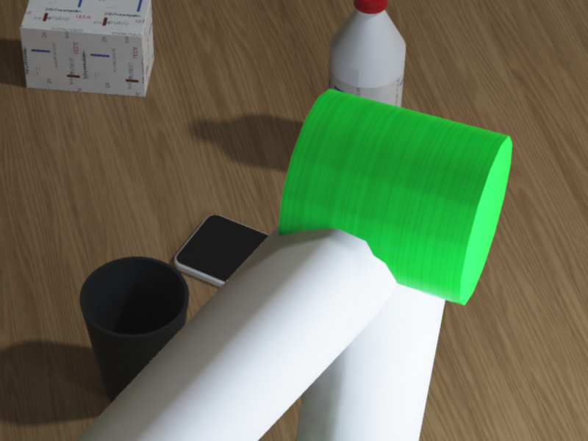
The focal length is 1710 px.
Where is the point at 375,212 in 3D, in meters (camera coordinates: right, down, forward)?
(0.047, -0.004, 0.990)

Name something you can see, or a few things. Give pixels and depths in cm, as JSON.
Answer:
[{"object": "box", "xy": [88, 45], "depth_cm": 166.7}]

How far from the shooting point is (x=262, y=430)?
3.385ft

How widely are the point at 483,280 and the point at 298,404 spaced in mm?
221

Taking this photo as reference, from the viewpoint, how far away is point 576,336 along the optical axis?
1.498 meters

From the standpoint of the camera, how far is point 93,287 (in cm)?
139.3

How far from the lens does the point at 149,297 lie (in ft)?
4.677

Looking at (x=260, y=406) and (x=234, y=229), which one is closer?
(x=260, y=406)

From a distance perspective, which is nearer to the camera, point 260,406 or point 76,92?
point 260,406

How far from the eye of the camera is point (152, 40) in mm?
1727

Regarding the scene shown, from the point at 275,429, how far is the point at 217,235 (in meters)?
0.222

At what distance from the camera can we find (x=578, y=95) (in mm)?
1724

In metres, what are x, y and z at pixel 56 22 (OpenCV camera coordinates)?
(-0.231, -0.192, 1.664)

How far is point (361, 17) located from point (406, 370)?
0.526m

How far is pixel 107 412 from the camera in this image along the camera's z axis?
1.033 m

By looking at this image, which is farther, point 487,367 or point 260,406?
point 487,367

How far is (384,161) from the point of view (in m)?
0.992

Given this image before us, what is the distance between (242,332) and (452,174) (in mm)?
154
